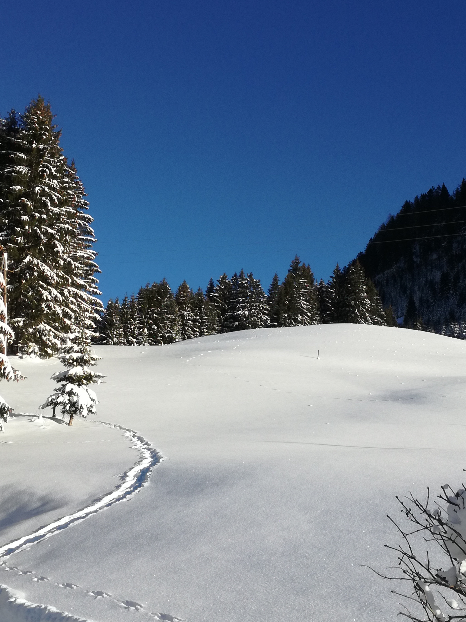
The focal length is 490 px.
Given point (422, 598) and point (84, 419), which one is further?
point (84, 419)

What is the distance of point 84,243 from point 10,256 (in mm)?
9000

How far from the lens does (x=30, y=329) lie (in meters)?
24.9

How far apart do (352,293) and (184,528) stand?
57.2 m

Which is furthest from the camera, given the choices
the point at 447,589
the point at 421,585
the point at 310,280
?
the point at 310,280

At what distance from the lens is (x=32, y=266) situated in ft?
82.0

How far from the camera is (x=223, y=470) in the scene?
816 cm

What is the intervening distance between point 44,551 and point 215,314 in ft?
198

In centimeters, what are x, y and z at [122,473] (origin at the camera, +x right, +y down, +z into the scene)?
(-196, 289, 881)

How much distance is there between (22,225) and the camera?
83.0 ft

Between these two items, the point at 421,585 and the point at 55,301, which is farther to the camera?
the point at 55,301

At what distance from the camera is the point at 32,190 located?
25.6 m

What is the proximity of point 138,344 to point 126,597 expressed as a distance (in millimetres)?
56050

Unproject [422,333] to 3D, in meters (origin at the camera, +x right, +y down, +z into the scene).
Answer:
(14.76, 1.72, 38.08)

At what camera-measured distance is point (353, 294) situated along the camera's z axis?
60510 mm

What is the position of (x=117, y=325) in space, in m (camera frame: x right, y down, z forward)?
(-13.97, 1.77, 60.01)

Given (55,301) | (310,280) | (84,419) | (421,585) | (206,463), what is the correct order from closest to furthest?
(421,585) → (206,463) → (84,419) → (55,301) → (310,280)

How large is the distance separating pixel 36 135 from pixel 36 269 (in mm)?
7787

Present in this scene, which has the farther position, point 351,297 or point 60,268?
point 351,297

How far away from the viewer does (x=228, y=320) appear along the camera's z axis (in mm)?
61624

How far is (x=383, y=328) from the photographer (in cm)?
3912

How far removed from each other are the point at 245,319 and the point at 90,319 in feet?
88.4

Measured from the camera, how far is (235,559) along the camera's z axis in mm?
4779
